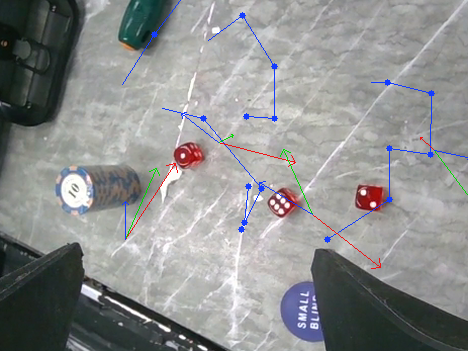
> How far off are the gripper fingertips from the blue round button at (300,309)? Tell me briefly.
From the fingertips, the distance to the blue round button at (300,309) comes to 8.9 in.
